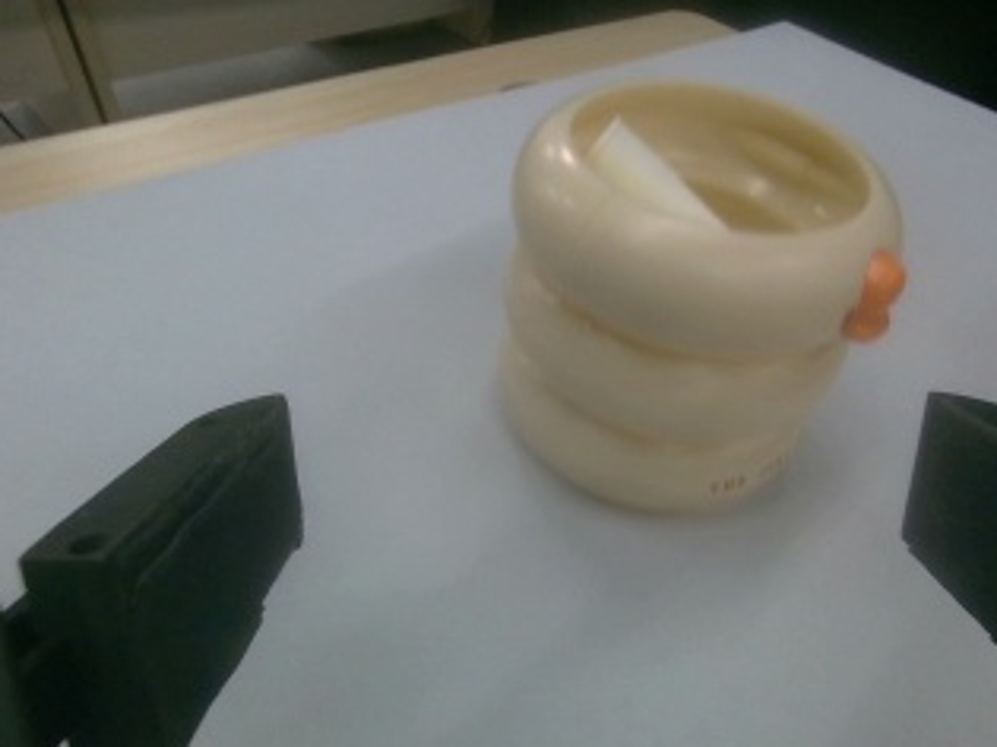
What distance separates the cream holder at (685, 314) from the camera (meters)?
About 0.15 meters.
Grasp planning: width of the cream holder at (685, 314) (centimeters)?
About 9 centimeters.
